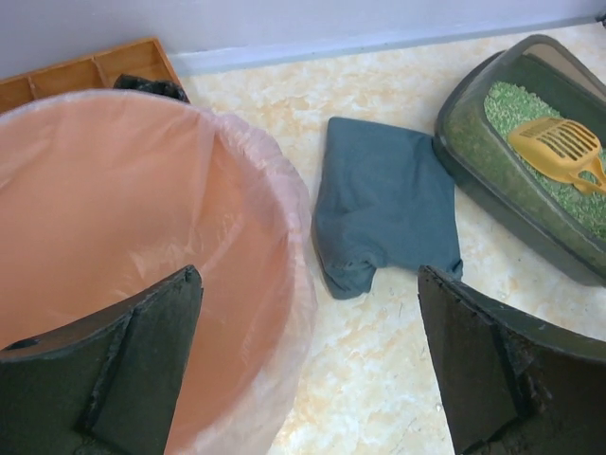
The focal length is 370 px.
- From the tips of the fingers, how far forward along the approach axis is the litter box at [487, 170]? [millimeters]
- 279 mm
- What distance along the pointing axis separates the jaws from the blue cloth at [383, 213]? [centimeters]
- 23.0 cm
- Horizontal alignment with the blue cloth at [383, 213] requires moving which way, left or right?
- right
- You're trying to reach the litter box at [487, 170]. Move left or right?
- right
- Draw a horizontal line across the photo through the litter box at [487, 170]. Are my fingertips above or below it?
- below
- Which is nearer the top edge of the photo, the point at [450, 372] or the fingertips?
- the fingertips
